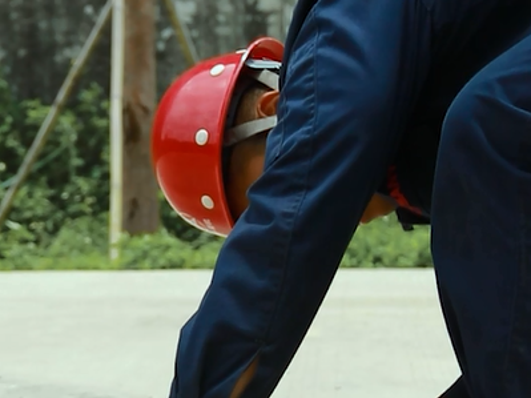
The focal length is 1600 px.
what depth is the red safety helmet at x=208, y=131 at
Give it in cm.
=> 205.5 cm
